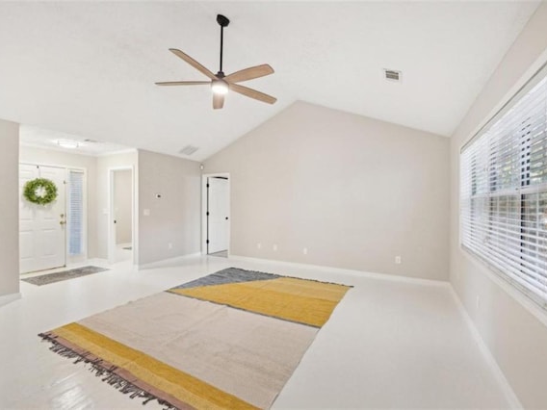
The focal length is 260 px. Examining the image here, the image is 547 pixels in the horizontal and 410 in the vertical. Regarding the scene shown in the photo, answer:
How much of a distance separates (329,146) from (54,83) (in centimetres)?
428

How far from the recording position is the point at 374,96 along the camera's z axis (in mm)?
3594

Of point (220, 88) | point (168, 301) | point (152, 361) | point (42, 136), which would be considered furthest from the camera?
point (42, 136)

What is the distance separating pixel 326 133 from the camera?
17.0 feet

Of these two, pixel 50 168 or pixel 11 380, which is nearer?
pixel 11 380

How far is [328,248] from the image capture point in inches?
204

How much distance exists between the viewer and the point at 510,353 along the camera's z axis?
1833 mm

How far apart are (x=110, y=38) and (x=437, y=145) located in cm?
478

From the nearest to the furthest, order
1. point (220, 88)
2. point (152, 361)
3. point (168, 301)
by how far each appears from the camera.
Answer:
point (152, 361)
point (220, 88)
point (168, 301)

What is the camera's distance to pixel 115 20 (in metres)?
2.53

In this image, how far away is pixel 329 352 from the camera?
94.2 inches

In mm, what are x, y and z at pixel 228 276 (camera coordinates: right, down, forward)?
(-825, 1314, 4755)

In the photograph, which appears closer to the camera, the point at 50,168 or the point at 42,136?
the point at 42,136

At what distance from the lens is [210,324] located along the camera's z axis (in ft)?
9.40

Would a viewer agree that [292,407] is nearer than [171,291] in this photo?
Yes

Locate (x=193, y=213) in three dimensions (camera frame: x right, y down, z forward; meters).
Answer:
(-2.03, 0.21, 6.51)

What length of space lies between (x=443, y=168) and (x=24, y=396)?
5.50 metres

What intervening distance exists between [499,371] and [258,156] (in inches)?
197

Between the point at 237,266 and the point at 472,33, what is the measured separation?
497cm

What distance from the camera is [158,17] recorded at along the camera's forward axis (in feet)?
8.69

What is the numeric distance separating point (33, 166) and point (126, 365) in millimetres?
4988

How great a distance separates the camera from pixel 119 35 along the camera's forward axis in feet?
8.88

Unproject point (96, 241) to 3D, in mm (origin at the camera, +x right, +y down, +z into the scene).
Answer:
(-4115, 841, 5971)
